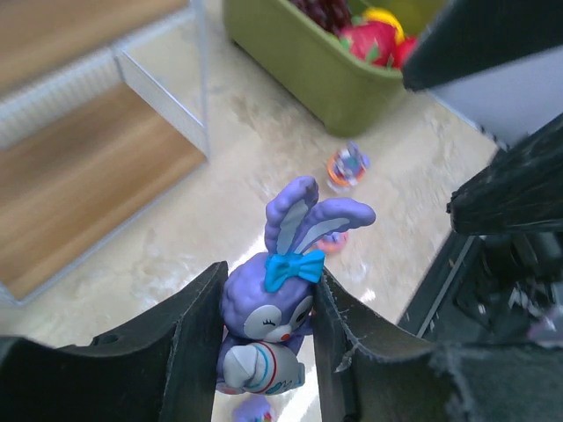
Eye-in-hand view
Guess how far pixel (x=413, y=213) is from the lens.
Roughly 54.8 cm.
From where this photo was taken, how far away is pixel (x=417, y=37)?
Roughly 60.9 cm.
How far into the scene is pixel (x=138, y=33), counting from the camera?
Roughly 27.1 cm.
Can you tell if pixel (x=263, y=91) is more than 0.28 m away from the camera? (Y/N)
Y.
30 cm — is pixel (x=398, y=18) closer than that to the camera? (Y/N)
N.
